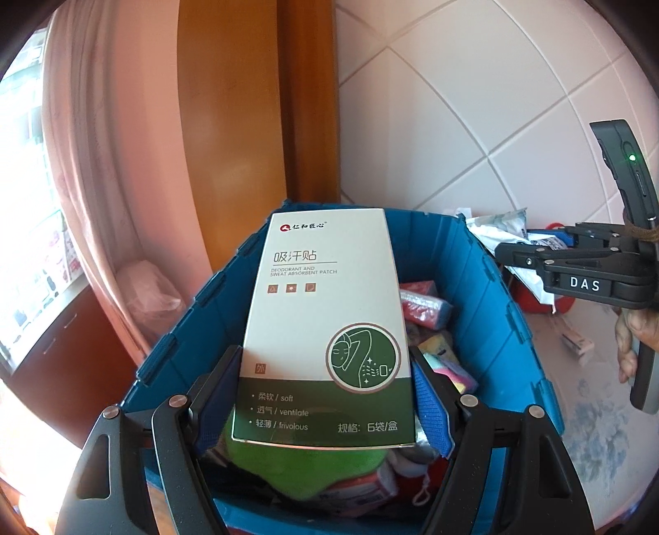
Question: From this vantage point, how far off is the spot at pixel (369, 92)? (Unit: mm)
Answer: ~534 millimetres

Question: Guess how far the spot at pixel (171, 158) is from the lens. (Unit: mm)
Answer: ~766 millimetres

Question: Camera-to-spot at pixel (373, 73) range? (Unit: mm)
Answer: ~497 millimetres

